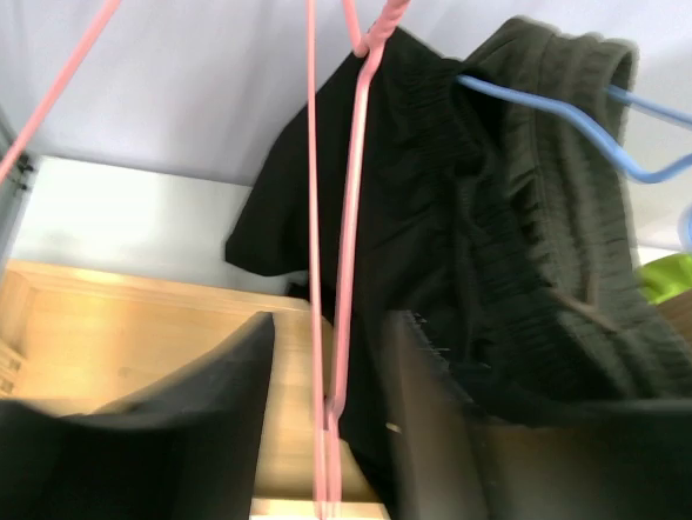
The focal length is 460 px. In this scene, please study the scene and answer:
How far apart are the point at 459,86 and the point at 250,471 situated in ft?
0.70

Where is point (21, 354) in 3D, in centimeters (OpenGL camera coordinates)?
(-36.2, -10.5, -50.1)

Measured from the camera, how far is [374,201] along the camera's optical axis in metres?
0.30

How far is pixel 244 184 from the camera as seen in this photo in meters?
0.68

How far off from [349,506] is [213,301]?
0.28 metres

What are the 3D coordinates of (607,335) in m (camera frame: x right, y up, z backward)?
(0.163, -0.047, -0.285)

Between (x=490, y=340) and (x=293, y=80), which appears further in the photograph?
(x=293, y=80)

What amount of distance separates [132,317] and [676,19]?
64.9 centimetres

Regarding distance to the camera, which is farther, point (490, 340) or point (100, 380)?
point (100, 380)

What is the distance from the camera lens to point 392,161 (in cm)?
28.6

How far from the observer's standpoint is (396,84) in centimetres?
26.9

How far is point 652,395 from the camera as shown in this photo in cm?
25.4

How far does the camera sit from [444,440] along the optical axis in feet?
0.28

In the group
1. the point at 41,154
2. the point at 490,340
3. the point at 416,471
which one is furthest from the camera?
the point at 41,154

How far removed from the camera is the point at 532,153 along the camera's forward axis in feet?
0.98

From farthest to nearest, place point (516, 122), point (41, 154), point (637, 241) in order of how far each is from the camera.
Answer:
point (637, 241)
point (41, 154)
point (516, 122)

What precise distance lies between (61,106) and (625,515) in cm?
65.8

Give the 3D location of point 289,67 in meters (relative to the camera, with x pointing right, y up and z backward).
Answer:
(-0.059, 0.203, -0.484)

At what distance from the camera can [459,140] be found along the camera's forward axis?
0.25 m

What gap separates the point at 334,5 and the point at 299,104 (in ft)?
0.44

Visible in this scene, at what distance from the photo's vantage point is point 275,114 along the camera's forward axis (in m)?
0.55

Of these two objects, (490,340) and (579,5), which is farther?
(579,5)

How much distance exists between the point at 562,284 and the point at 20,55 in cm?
56.7
